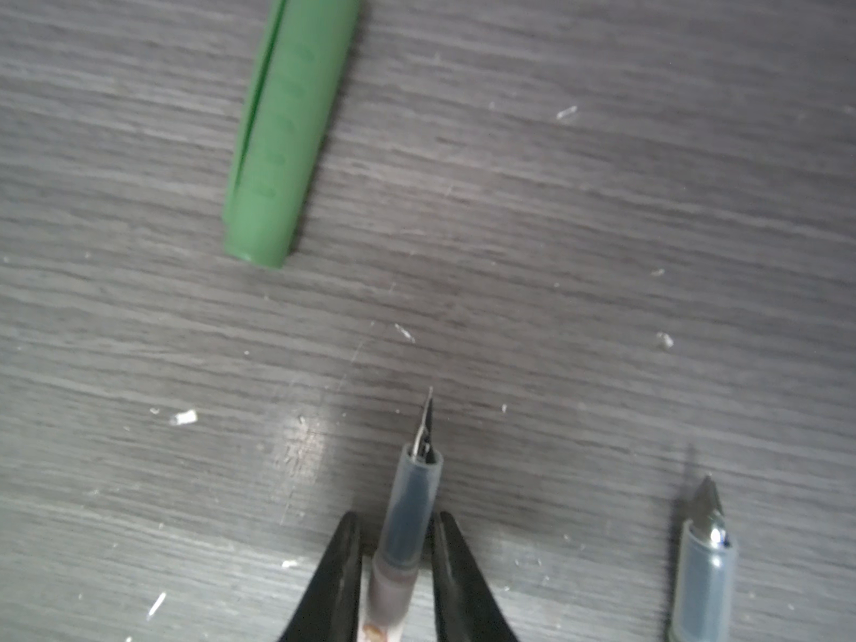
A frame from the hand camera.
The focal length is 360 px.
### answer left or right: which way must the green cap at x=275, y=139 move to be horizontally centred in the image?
right

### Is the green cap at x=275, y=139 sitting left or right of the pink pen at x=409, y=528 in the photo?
left

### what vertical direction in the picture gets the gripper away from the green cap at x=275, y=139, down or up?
down

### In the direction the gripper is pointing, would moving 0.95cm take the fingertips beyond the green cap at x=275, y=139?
nope

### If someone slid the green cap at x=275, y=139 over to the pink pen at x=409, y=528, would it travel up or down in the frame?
down

